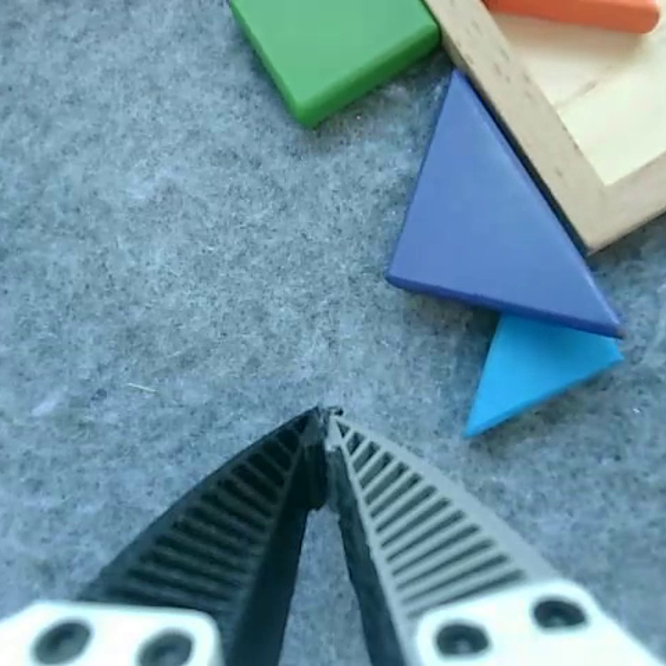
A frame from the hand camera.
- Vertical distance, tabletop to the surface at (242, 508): 3.9 centimeters.
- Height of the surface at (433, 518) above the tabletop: 3.9 centimeters.
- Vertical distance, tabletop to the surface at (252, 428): 0.0 centimeters.
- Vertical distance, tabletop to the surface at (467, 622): 5.9 centimeters.
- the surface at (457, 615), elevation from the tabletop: 5.8 centimeters.
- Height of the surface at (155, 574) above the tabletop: 5.3 centimeters.
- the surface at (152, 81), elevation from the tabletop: 0.0 centimeters.
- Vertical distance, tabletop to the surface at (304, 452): 2.3 centimeters.
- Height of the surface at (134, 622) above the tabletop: 6.4 centimeters.
